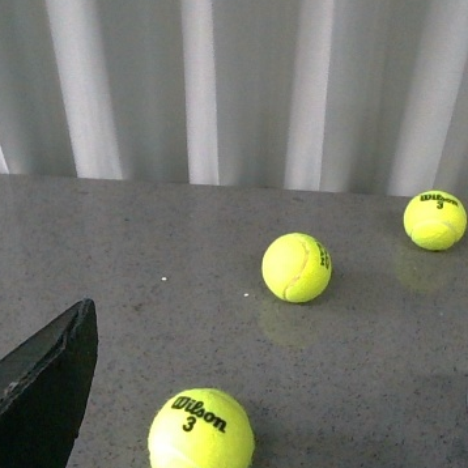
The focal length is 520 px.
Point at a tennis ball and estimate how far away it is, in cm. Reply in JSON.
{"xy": [201, 443], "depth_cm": 31.1}
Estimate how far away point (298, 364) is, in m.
0.44
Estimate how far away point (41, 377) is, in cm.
7.7
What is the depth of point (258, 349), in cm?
45.3
